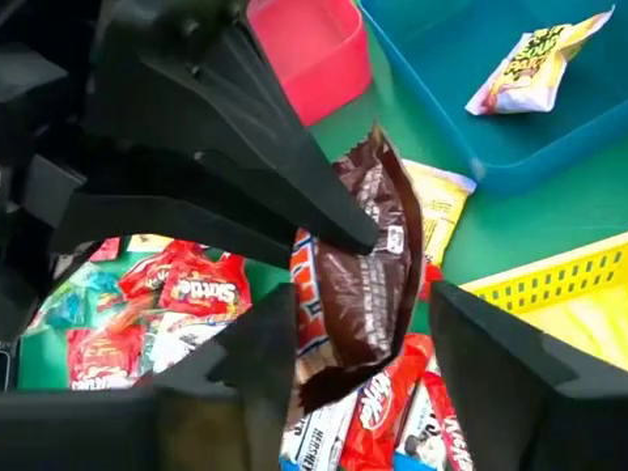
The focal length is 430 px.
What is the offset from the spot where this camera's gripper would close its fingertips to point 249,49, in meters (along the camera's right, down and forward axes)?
(-0.028, -0.067, 0.001)

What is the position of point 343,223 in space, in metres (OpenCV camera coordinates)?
(0.007, -0.003, 0.106)

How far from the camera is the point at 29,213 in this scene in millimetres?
127

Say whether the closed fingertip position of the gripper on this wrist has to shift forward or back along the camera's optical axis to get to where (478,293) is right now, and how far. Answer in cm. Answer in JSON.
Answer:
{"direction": "forward", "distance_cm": 11.6}

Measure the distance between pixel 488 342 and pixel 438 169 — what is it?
0.244 m

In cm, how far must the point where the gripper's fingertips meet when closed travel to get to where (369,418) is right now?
17.9

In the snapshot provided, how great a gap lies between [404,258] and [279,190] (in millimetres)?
36

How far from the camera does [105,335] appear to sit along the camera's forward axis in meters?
0.363

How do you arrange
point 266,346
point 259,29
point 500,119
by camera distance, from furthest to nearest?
point 259,29 → point 500,119 → point 266,346

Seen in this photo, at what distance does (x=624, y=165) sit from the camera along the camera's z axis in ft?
0.868

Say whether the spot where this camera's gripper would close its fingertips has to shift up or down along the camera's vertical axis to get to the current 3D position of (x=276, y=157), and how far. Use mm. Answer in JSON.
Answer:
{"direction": "up", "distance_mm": 37}

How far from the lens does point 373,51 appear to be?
0.369 m

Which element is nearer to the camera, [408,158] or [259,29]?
[408,158]

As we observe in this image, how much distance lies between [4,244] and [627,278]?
0.957 feet

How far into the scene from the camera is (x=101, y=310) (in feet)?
1.215

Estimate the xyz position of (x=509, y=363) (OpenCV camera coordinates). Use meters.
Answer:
(0.031, 0.020, 0.068)

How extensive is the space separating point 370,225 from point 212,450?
7.2 cm

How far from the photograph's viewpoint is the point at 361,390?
27.0 centimetres

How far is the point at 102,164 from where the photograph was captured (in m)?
0.119

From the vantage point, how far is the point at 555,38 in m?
0.266

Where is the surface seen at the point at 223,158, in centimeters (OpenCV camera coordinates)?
(-2.2, -1.9, 10.4)

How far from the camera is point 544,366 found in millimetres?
63

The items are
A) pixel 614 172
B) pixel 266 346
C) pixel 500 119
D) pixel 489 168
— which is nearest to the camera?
pixel 266 346

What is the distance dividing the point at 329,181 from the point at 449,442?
0.199m

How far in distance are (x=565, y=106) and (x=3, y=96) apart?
0.317m

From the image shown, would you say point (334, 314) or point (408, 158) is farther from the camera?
point (408, 158)

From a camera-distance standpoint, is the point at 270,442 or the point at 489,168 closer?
the point at 270,442
